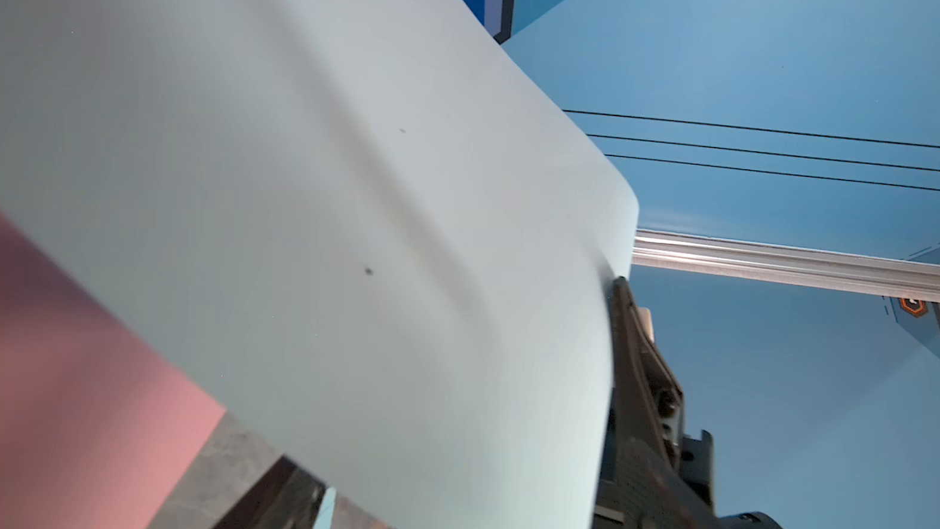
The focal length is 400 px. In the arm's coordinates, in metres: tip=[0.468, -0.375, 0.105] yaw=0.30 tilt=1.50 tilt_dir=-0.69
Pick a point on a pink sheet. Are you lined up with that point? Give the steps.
Pink sheet: at (62, 428)
Going straight down, the gripper lands at: (118, 415)
Offset right in the image ≈ 0.001 m
Offset up in the image ≈ 0.013 m (measured parallel to the ground, though from here the point appears below the landing spot)
Image right, in the arm's axes = (cos(yaw), sin(yaw)) = (cos(0.30), sin(0.30)) = (0.955, 0.296)
Image up, in the arm's axes = (-sin(yaw), cos(yaw)) = (-0.296, 0.955)
Move = offset right × image right + offset up × image up = 0.001 × (0.955, 0.296) + 0.013 × (-0.296, 0.955) = (-0.003, 0.013) m
Goal = tip + move = (0.468, -0.375) + (-0.003, 0.013) = (0.465, -0.362) m
Length of the move = √((-0.003)² + 0.013²) = 0.013 m
Lined up (within 0.02 m)? 0.013 < 0.02, so yes
